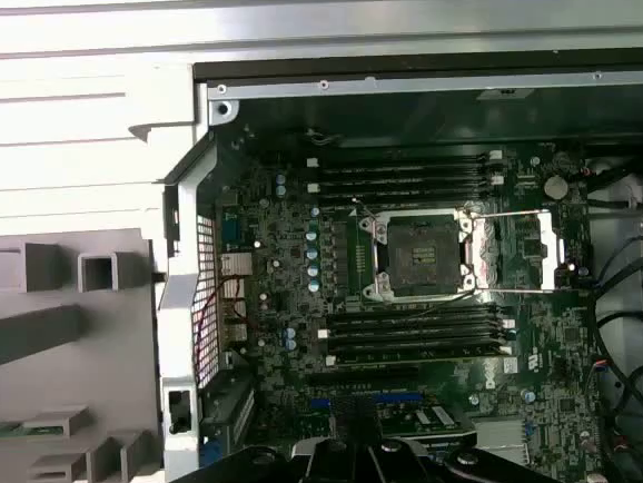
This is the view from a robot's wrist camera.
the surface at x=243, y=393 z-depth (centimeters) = 31.0
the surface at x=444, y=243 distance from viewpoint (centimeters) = 36.1
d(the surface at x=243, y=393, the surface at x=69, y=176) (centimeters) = 24.2
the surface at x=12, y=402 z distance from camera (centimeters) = 36.9
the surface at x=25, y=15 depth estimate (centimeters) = 38.8
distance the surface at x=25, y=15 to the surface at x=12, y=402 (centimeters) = 33.4
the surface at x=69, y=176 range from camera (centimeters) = 38.3
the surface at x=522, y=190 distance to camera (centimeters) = 36.7
